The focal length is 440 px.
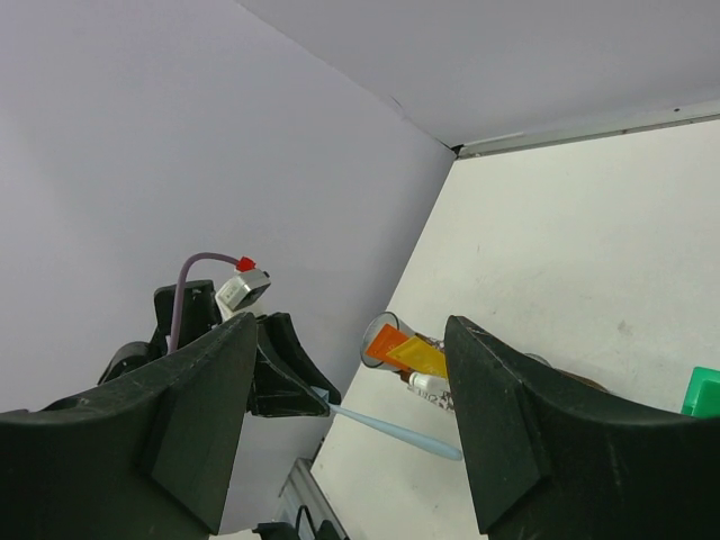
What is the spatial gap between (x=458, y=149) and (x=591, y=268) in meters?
0.514

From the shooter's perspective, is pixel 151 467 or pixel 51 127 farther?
pixel 51 127

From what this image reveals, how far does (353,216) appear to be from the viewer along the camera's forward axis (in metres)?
0.925

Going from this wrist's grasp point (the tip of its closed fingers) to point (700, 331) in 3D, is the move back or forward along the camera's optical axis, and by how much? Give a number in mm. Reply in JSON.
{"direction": "forward", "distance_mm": 264}

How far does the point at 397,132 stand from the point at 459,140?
13.2cm

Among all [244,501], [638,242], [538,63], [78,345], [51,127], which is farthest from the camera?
[244,501]

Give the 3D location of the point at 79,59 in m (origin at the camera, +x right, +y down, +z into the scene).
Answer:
(-0.443, -0.333, 0.696)

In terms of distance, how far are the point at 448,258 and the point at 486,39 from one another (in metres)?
0.358

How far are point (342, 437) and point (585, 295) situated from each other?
51.9 cm

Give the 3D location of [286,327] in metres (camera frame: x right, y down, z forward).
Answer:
(-0.083, 0.069, 0.517)

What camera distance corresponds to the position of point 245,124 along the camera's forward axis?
814mm

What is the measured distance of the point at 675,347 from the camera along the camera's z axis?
426 millimetres

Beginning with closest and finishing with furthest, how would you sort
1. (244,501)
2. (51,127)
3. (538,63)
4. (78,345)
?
(538,63), (51,127), (78,345), (244,501)

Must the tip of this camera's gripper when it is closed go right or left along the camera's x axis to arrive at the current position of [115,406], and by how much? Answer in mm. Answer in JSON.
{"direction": "left", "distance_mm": 36}

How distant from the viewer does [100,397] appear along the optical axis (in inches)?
3.07

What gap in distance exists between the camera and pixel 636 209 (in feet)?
1.723

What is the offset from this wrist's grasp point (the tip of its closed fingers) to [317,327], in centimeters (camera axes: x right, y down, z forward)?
(-8.0, 10.5, 77.5)

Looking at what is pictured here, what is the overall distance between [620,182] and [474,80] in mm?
282

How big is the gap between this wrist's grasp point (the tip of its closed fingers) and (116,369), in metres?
0.431

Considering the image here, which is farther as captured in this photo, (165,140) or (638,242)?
(165,140)

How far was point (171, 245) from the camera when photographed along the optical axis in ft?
2.582

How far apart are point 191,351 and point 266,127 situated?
30.99 inches

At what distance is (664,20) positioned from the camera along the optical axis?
0.450 m

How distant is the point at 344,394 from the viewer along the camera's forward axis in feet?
3.170

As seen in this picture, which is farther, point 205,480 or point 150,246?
point 150,246

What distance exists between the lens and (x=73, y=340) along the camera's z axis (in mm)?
741

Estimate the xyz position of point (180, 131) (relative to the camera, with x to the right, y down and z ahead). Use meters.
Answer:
(-0.309, -0.240, 0.770)
